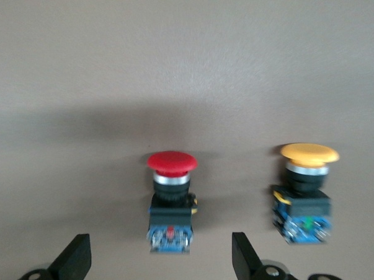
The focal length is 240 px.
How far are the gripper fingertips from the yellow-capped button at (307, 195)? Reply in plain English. Approximately 4.7 inches.
